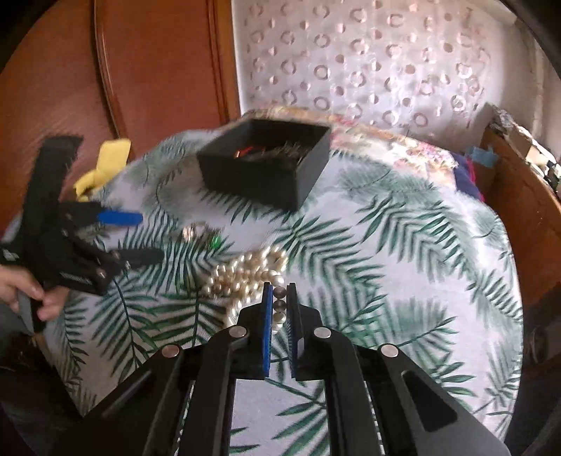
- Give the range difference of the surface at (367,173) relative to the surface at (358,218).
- 5.6 centimeters
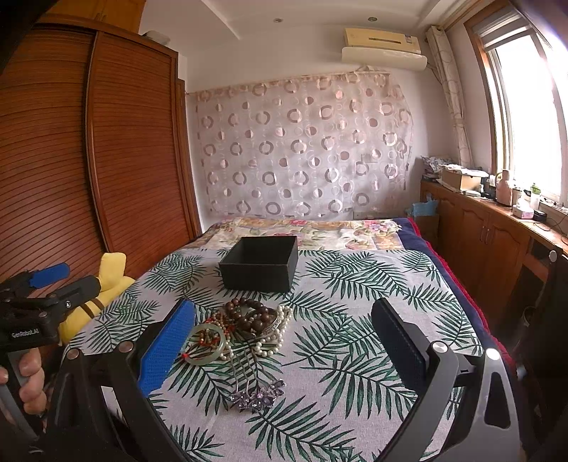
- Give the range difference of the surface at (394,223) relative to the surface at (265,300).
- 101.9 centimeters
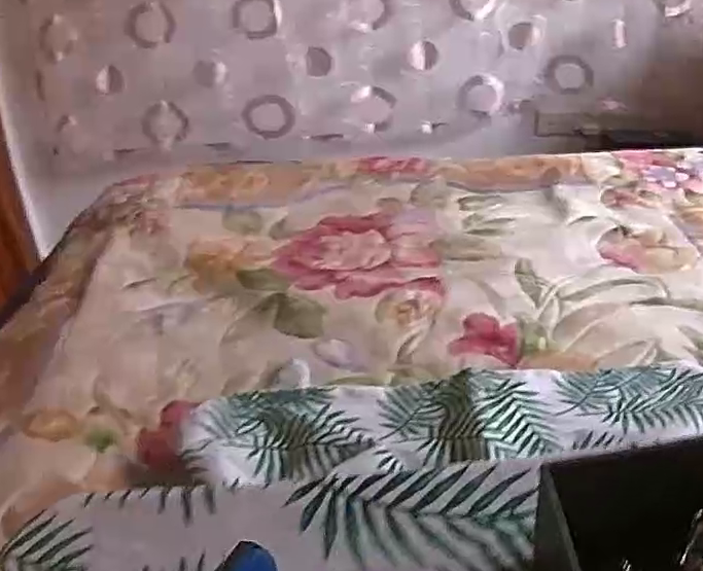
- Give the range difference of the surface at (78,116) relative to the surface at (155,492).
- 159.7 centimeters
